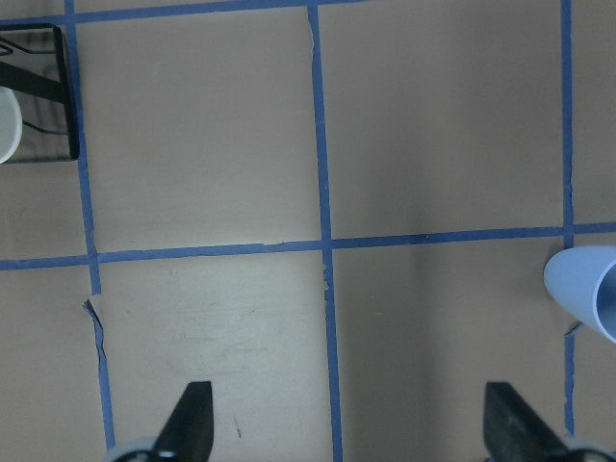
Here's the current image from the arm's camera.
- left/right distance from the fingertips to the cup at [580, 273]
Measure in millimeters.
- About 212 millimeters right.
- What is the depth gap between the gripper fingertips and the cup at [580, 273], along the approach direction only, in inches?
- Roughly 8.5 inches.
